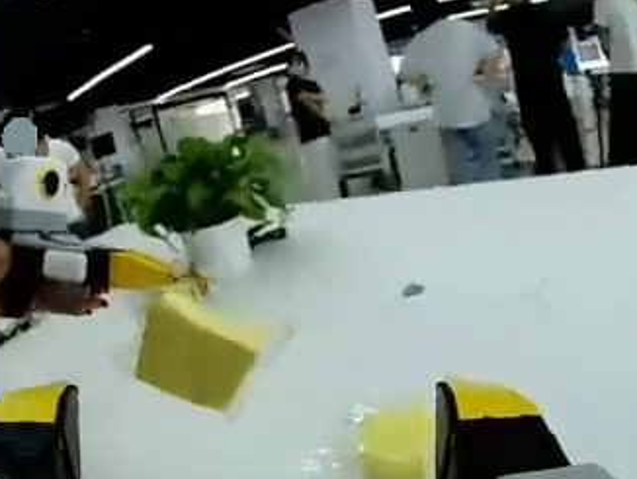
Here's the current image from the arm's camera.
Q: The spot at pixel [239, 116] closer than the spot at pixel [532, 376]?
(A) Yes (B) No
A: B
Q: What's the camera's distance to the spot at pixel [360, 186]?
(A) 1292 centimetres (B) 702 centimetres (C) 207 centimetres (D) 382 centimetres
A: D
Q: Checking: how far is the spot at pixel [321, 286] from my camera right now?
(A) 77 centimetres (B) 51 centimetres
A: A
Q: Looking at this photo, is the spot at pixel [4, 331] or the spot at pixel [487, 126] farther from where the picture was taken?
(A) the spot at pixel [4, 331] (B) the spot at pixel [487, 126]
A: B
